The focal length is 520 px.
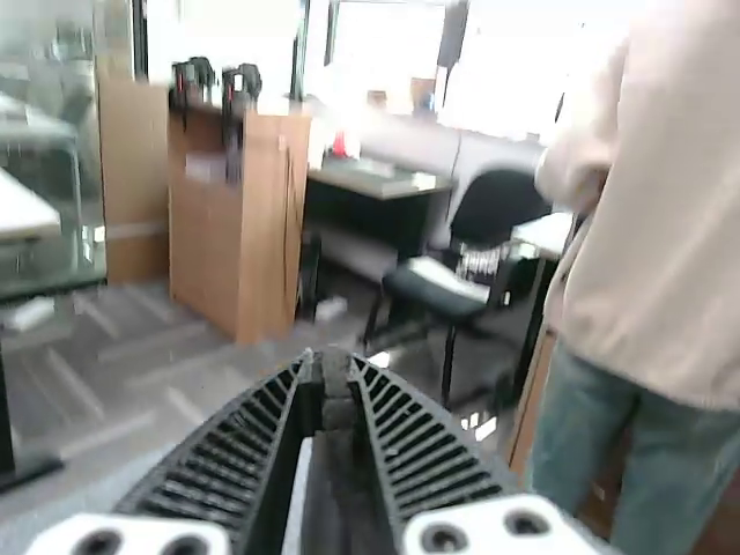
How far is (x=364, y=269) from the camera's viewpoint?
2687 millimetres

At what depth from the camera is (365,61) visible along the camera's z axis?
108.13 inches

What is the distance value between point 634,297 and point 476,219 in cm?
144.5

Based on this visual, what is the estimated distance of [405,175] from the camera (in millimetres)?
2353

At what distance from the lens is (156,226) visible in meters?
2.607

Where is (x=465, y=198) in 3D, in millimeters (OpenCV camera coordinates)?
(457, -317, 2239)

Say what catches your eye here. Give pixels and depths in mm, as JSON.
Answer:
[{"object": "dark shirt", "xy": [333, 456], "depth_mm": 115}]

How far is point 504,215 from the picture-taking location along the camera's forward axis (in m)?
2.004

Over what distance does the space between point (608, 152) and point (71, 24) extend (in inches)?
91.93

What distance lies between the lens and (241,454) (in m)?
0.092

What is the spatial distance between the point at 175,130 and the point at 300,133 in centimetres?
61.0

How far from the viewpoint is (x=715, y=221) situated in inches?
24.53

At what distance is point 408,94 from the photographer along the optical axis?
260.9 centimetres

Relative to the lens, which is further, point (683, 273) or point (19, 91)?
point (19, 91)

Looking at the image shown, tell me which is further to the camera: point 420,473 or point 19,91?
point 19,91

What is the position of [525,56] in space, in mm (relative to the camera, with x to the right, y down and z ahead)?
(709, -916, 2237)

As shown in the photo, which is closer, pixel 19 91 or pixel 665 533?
pixel 665 533

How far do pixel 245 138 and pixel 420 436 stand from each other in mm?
1910
